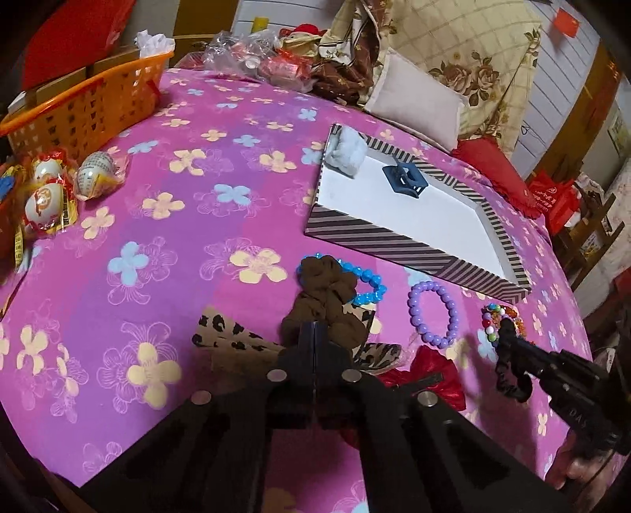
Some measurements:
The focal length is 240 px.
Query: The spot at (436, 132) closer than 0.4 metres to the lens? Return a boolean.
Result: false
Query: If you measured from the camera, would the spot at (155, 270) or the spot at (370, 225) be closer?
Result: spot at (155, 270)
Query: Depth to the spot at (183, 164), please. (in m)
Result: 0.229
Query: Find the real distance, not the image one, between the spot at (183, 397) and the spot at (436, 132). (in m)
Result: 1.006
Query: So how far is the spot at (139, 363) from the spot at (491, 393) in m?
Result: 0.306
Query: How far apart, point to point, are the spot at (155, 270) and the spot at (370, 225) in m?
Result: 0.180
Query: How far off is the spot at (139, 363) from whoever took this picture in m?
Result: 0.116
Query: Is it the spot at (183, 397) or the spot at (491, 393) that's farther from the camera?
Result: spot at (491, 393)
